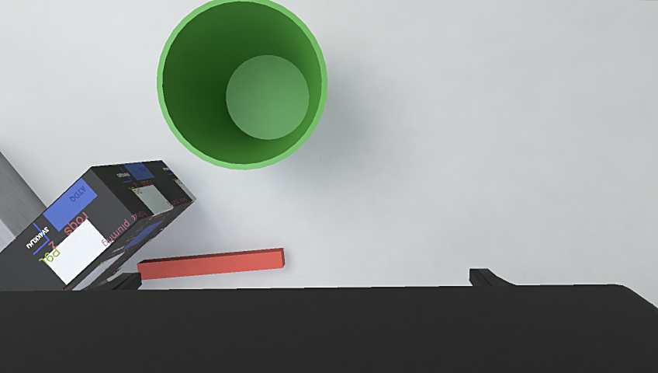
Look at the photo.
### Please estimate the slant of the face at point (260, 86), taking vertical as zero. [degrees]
90°

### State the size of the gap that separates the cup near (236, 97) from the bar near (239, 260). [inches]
2.8 inches

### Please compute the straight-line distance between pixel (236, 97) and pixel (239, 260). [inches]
4.4 inches

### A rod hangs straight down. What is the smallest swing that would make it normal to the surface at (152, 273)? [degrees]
0°

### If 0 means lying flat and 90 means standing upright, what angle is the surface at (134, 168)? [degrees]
90°

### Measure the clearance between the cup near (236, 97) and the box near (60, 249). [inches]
1.5 inches

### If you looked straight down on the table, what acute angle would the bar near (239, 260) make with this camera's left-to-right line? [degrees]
5°

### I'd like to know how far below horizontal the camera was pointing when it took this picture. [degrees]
85°

